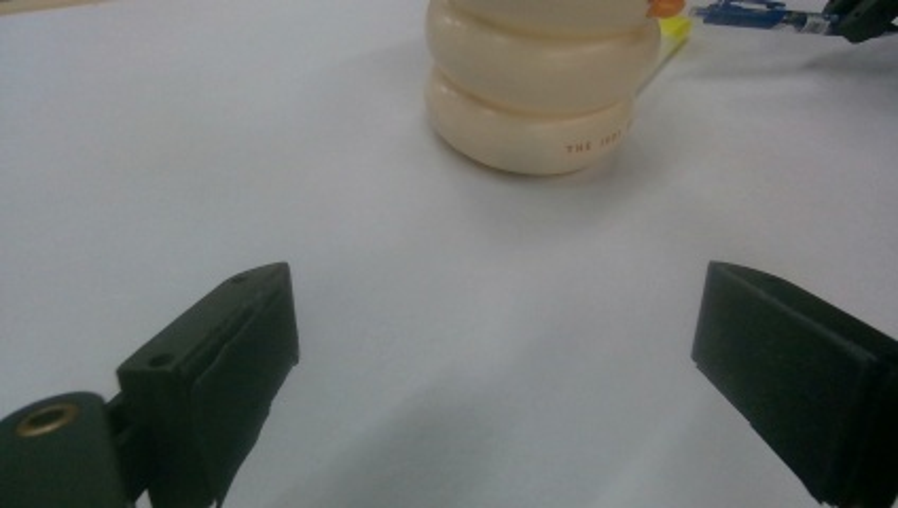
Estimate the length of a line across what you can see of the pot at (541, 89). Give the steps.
Physical span: about 9.1 cm
Edge pixels: (428, 87), (638, 87)
Span in pixels = 638 - 428 = 210 px
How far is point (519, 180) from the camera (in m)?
0.216
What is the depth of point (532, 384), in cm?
14.9
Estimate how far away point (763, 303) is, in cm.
7.6
